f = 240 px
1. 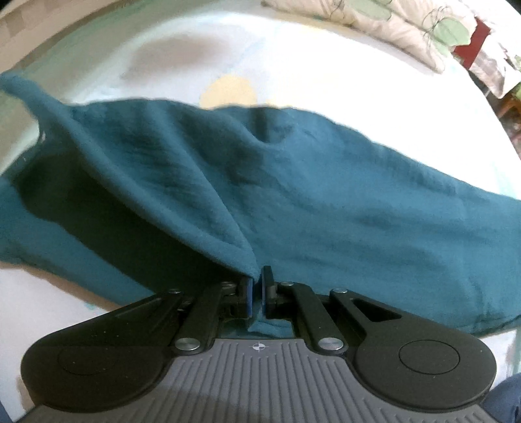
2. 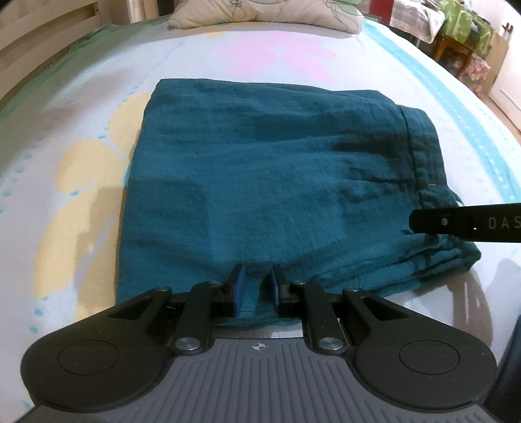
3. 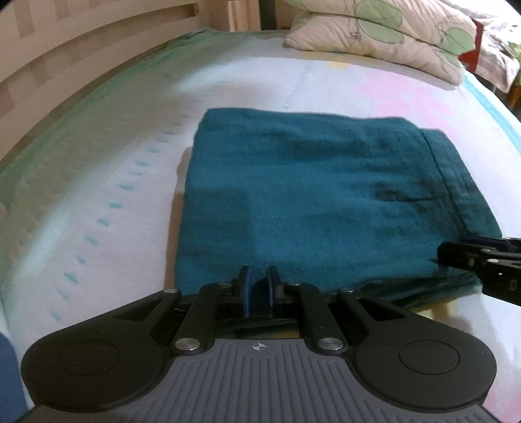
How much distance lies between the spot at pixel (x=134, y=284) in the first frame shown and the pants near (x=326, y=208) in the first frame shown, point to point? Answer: approx. 14.8 centimetres
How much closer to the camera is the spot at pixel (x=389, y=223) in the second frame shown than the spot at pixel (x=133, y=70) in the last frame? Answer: 41.7 centimetres
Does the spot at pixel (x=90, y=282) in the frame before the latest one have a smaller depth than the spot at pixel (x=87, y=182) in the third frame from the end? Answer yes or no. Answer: yes
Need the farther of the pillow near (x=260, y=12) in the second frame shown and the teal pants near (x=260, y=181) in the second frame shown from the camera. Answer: the pillow
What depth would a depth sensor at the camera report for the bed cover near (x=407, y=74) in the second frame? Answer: approx. 35.7 centimetres
